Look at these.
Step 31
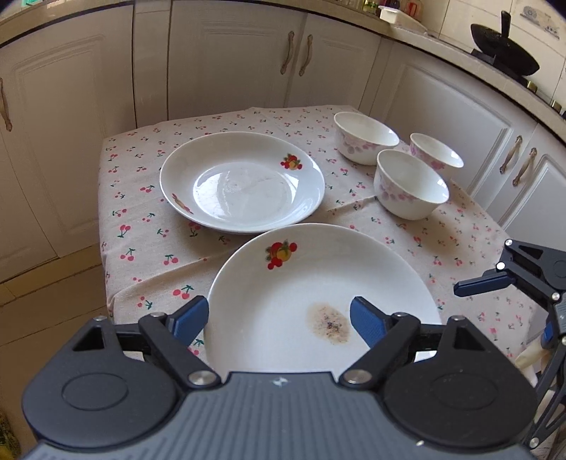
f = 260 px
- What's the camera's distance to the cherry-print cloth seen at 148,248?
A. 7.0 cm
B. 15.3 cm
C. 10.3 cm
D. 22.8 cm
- D. 22.8 cm
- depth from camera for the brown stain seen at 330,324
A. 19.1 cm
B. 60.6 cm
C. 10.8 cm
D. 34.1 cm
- A. 19.1 cm
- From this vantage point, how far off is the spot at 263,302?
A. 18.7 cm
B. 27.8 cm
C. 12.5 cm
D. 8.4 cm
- A. 18.7 cm
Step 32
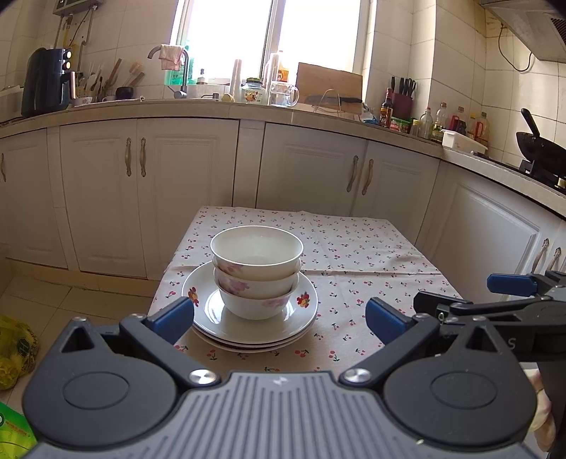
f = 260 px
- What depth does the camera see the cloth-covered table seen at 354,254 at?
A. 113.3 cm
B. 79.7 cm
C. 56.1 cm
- C. 56.1 cm
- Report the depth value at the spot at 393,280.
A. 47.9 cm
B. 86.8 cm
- A. 47.9 cm
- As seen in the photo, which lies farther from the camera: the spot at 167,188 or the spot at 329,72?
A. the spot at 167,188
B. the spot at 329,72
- B. the spot at 329,72
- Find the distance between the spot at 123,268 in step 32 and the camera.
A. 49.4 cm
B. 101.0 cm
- B. 101.0 cm
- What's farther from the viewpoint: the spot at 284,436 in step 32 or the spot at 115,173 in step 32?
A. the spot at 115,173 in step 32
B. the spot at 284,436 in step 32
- A. the spot at 115,173 in step 32
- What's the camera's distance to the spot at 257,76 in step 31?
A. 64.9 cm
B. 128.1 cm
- A. 64.9 cm
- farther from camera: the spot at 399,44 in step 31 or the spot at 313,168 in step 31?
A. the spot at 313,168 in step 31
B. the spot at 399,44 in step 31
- B. the spot at 399,44 in step 31
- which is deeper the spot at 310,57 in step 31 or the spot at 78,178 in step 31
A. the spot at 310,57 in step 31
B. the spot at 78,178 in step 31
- A. the spot at 310,57 in step 31
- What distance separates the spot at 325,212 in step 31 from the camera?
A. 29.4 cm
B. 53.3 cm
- A. 29.4 cm
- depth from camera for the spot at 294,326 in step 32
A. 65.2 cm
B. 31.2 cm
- B. 31.2 cm
